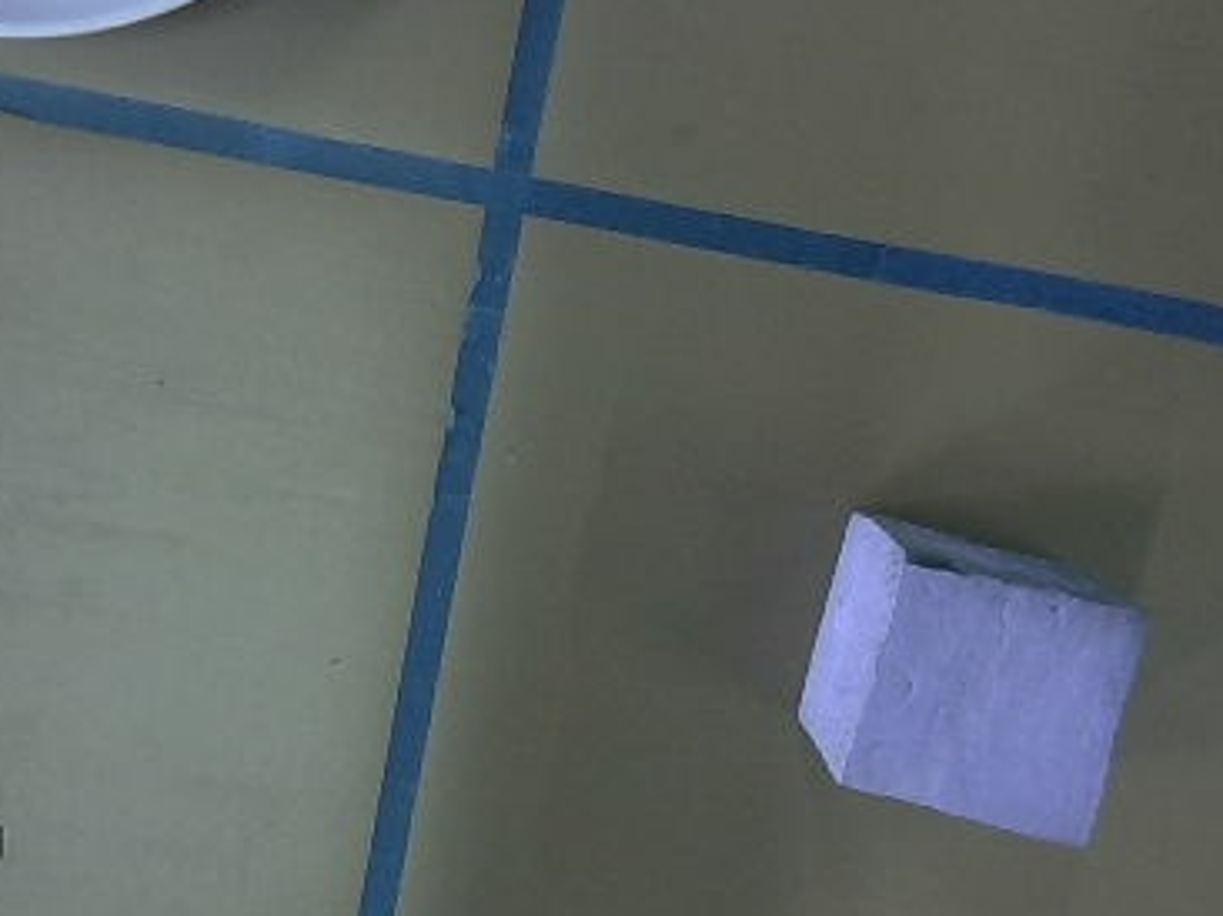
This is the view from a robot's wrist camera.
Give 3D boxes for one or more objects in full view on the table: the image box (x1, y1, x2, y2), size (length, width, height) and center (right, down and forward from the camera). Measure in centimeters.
purple cube: [802, 515, 1146, 846]; [6.6, 6.1, 5.9]; [8.6, 5.0, 38.4] cm

